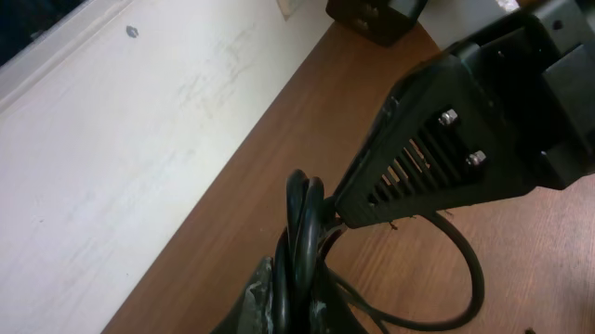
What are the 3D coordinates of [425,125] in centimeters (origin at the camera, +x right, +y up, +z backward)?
(5.2, 1.7, -12.4)

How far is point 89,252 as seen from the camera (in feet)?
1.72

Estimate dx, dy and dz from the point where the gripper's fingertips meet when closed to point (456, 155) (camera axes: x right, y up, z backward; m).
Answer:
(0.067, 0.039, -0.030)

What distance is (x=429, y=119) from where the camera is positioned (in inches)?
4.82

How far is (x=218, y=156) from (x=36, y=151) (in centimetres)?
33.0

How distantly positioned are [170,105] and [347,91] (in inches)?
15.38

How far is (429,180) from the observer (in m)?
0.13

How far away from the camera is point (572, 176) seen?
11.0cm

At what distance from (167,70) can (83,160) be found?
21.1 centimetres

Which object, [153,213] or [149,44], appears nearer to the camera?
[149,44]

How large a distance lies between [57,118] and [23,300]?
289 mm

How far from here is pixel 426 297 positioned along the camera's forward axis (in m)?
0.41

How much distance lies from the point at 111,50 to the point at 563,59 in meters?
0.56

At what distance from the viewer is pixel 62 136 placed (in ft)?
1.49

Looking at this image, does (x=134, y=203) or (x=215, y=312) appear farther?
(x=134, y=203)

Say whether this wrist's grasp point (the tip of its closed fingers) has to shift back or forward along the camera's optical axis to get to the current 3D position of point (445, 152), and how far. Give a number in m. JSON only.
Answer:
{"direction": "forward", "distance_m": 0.031}

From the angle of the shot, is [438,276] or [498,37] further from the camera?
[438,276]

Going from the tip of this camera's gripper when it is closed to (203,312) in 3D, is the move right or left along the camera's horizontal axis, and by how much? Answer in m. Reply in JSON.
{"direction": "left", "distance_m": 0.164}

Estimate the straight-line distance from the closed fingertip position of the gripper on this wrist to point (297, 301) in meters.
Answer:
0.02

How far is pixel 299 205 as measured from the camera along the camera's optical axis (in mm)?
92

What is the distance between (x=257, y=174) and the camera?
665 mm

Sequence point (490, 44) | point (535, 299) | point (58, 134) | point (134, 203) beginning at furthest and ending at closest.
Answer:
point (134, 203)
point (58, 134)
point (535, 299)
point (490, 44)

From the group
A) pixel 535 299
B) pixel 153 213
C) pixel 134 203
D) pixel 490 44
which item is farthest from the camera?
pixel 153 213

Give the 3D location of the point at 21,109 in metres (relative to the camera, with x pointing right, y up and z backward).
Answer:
(-0.380, 0.080, -0.411)

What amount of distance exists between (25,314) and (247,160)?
460 millimetres

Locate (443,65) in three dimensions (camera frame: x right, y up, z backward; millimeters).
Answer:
(56, 39, -115)

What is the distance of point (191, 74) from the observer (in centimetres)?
59.8
